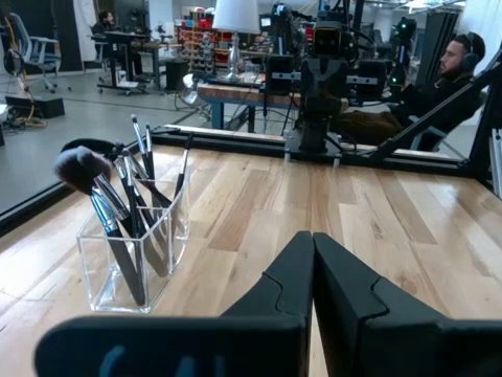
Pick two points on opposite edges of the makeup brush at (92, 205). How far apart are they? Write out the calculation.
True size: about 13.0 cm
Edges: (61, 154), (140, 282)
Size in pixels = sqrt((140 - 61)^2 + (282 - 154)^2) = 150 px
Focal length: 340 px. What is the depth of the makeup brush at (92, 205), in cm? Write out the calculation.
Depth = focal length * true size / size in pixels = 340 * 13.0 / 150 = 29.5 cm
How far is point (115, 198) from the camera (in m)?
0.311
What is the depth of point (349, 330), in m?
0.068
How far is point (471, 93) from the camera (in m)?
0.672
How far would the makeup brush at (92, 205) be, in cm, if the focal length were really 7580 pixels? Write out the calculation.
Depth = focal length * true size / size in pixels = 7580 * 13.0 / 150 = 656.9 cm
